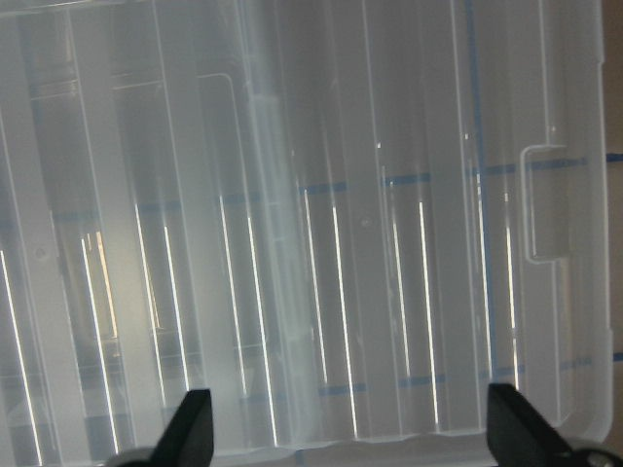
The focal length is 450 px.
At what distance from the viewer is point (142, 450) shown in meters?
0.36

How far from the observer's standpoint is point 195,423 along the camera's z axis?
0.13m

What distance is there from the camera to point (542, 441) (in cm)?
11.1
